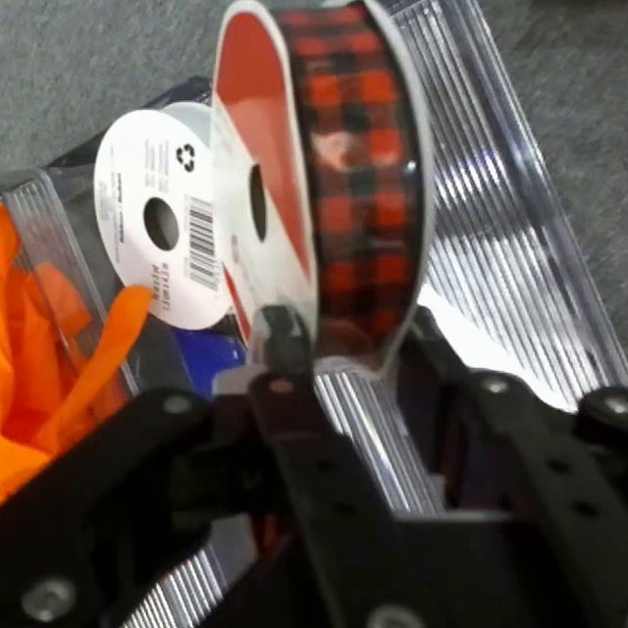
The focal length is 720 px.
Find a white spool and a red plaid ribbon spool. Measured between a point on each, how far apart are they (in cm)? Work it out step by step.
White spool: pixel (155, 168), depth ≈ 25.1 cm
Red plaid ribbon spool: pixel (325, 130), depth ≈ 13.7 cm
Difference in the image plane ≈ 4.4 cm
Depth difference = 25.1 − 13.7 = 11.4 cm
Straight-line distance = √(difference in the image plane² + depth difference²) = √(4.4² + 11.4²) = 12.2 cm
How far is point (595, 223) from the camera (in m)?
0.259
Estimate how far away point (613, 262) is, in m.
0.259
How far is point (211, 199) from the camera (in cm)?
23.6
